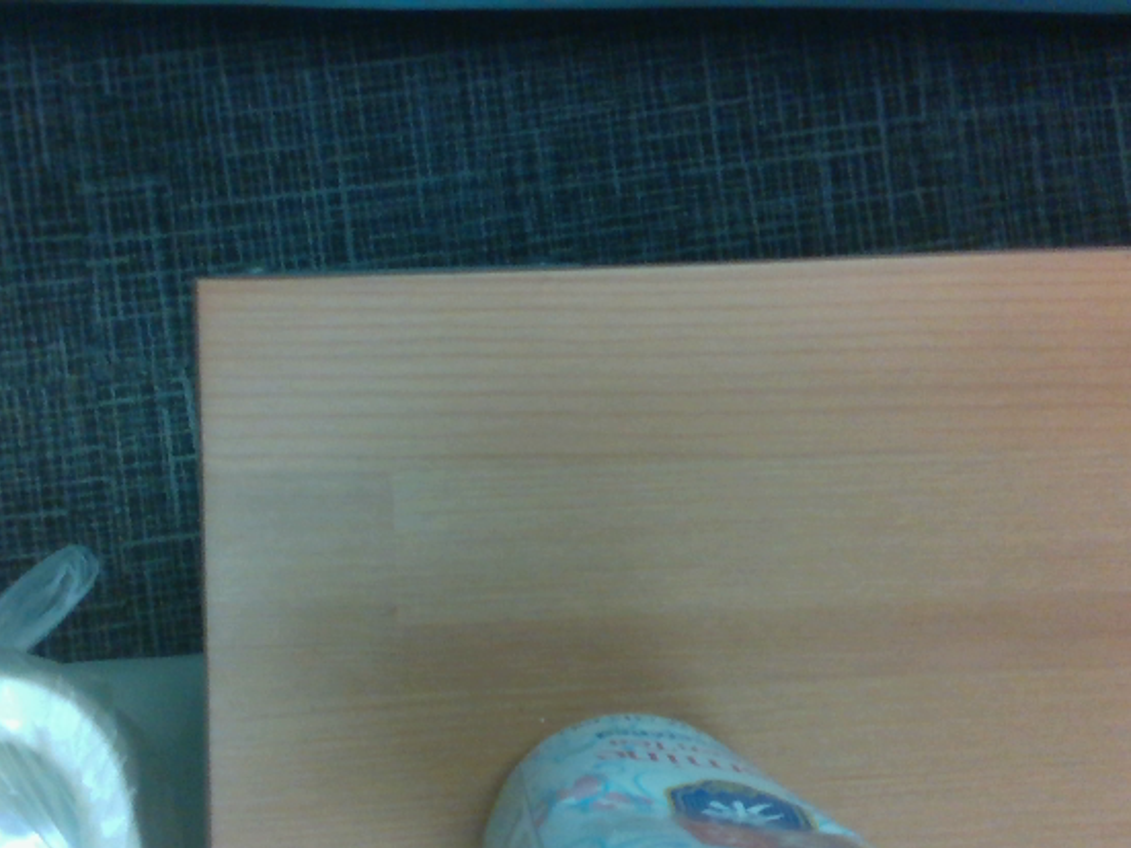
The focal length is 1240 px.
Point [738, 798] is 2.2 inches above the tabletop.
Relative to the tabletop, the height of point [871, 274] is 0.0 inches.
